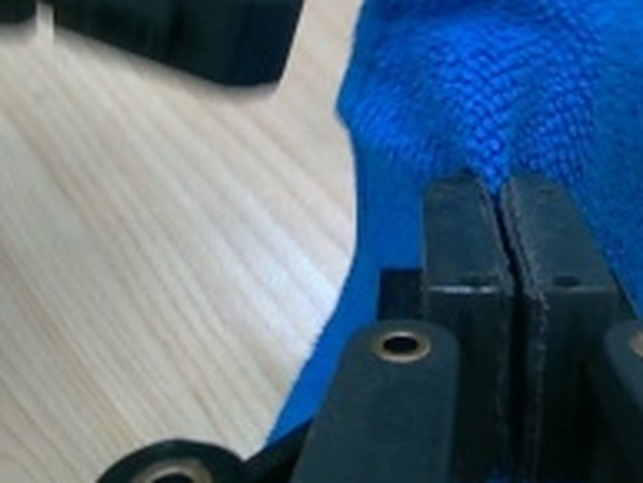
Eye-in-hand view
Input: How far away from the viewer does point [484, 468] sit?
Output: roughly 8.1 cm
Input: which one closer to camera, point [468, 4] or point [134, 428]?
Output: point [468, 4]
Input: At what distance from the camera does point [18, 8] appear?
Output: roughly 12.5 cm
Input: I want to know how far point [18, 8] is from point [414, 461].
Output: roughly 10.6 cm
